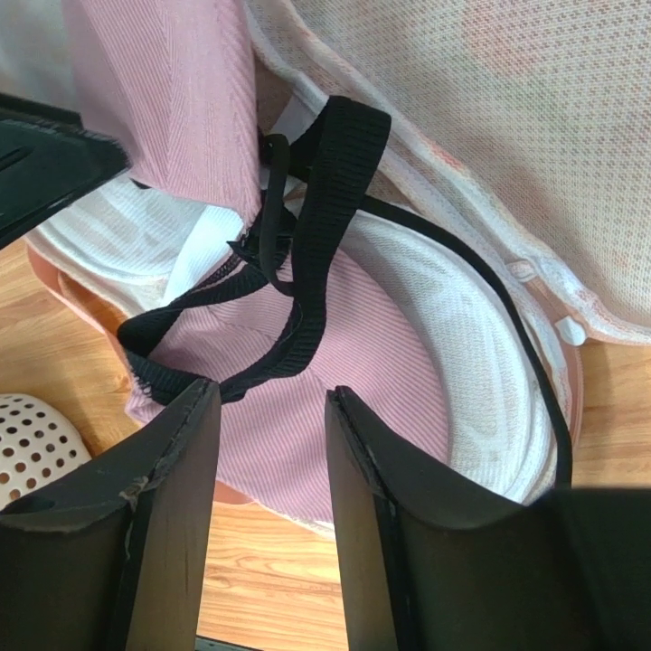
If you covered the half of the photo that does show the pink fabric located at [159, 51], which half would stay visible, right or left?
=> right
To get the pink fabric located at [159, 51] out of the picture by the longest sideways route, do I slide it right or left?
=> right
